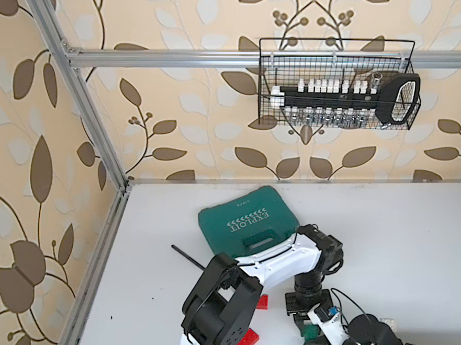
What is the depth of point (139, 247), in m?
1.08
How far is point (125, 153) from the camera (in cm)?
119.3
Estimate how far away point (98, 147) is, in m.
1.14
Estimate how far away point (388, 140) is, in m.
1.14
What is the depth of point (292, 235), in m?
0.71
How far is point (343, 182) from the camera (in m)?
1.24
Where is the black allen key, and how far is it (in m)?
(200, 265), 1.035 m
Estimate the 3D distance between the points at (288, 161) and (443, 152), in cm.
47.5
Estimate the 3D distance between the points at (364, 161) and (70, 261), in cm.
88.1
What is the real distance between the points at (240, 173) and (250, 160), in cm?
6.6
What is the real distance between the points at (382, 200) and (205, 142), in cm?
56.4
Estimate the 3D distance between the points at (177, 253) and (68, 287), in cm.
28.3
